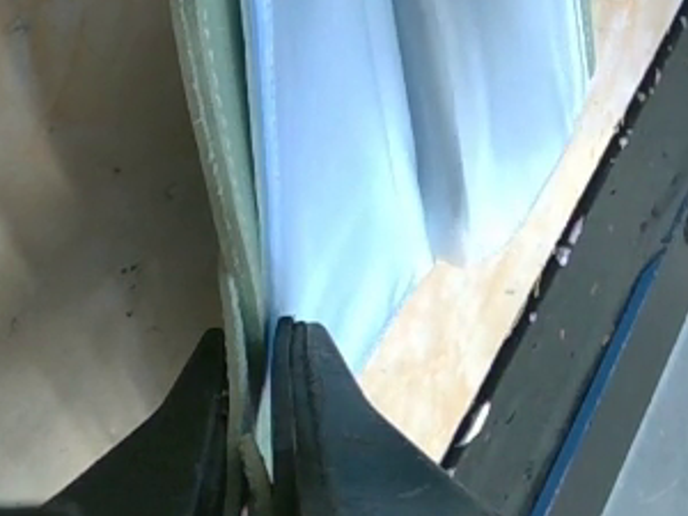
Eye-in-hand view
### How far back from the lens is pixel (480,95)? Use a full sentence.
Pixel (480,95) appears at a camera distance of 199 mm.

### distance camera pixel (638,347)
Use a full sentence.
Pixel (638,347) appears at a camera distance of 362 mm.

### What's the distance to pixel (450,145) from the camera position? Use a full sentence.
Pixel (450,145) is at a depth of 192 mm.

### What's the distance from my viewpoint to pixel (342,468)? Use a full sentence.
The estimated depth of pixel (342,468) from the camera is 95 mm.

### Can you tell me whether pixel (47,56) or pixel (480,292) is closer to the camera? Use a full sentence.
Comparing pixel (47,56) with pixel (480,292), the nearer to the camera is pixel (47,56).

